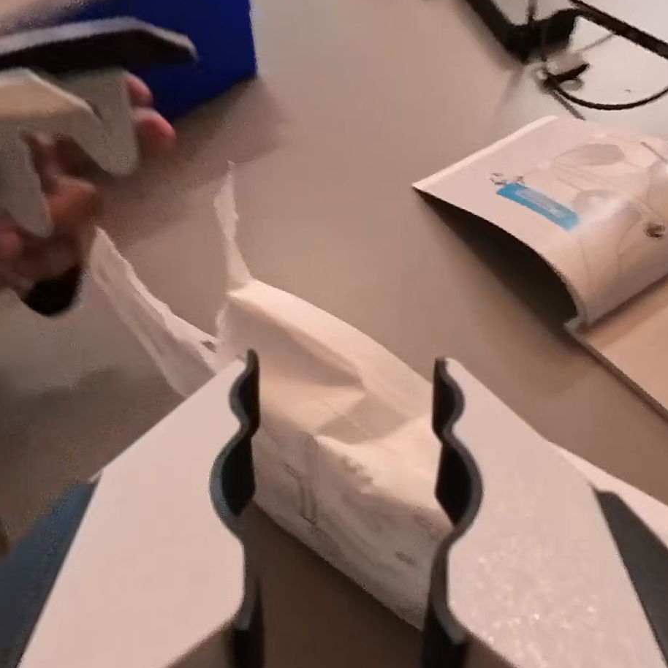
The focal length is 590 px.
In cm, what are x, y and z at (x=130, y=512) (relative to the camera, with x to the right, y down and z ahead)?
(-3.0, 2.7, 8.5)

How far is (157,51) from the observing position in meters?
0.256

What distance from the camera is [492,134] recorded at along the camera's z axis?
47.0cm

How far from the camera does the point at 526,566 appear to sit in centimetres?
7.4

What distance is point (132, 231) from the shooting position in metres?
0.453

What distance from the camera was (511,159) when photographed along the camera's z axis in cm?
43.1

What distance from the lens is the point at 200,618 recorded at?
68 millimetres

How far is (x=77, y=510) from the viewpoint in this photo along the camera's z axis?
3.36 inches

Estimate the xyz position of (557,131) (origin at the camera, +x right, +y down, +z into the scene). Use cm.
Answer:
(16.2, -14.0, 44.4)

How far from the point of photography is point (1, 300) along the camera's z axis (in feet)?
1.399

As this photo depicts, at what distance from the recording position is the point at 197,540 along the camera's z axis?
0.079 metres
